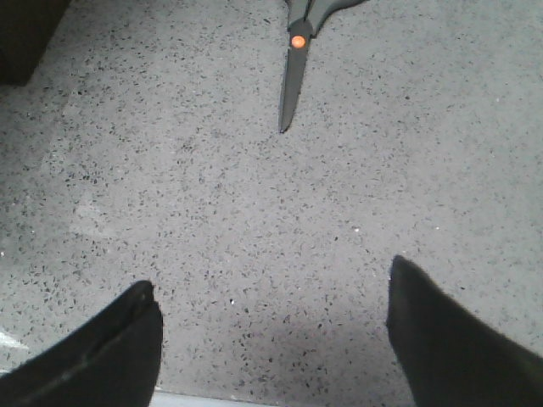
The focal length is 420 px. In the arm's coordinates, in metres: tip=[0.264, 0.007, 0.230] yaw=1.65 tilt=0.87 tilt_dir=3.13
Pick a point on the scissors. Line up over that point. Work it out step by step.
Scissors: at (308, 14)
Going straight down, the gripper lands at: (256, 364)
Error right in the image ≈ 0.041 m
Error up in the image ≈ 0.258 m
Image right, in the arm's axes = (cos(yaw), sin(yaw)) = (cos(1.65), sin(1.65)) = (-0.079, 0.997)
Image up, in the arm's axes = (-sin(yaw), cos(yaw)) = (-0.997, -0.079)
Move = error right · image right + error up · image up = 0.041 · (-0.079, 0.997) + 0.258 · (-0.997, -0.079) = (-0.260, 0.020) m
Goal = tip + move = (0.264, 0.007) + (-0.260, 0.020) = (0.004, 0.027) m
Distance to move = √((-0.260)² + 0.020²) = 0.261 m
Lined up already (within 0.02 m)? 0.261 ≥ 0.02, so no
